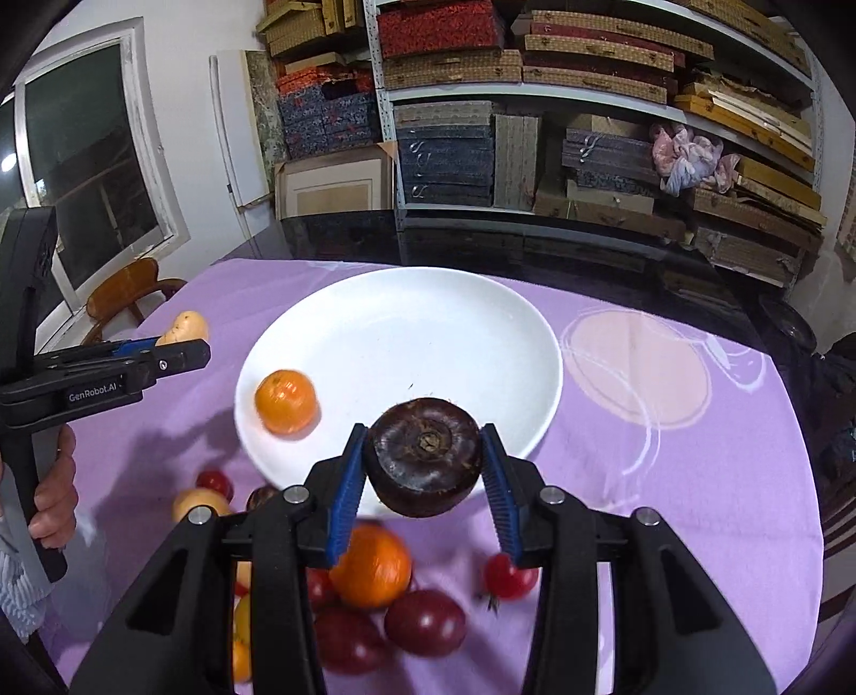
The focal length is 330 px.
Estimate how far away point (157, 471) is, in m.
0.219
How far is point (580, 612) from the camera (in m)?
0.040
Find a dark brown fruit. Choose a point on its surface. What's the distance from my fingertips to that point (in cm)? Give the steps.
Where the fingertips would meet: pixel (425, 442), depth ~ 12.9 cm
Dark brown fruit: pixel (424, 456), depth ~ 10.5 cm
Ahead = object depth - fingertip depth = 10.5 - 12.9 = -2.4 cm
Right of the fingertips ~ -0.1 cm
Down from the fingertips ~ -0.2 cm
Total distance = sqrt(ahead**2 + right**2 + down**2) = sqrt((-2.4)**2 + (-0.1)**2 + (-0.2)**2) = 2.4 cm
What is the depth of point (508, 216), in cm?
123.9
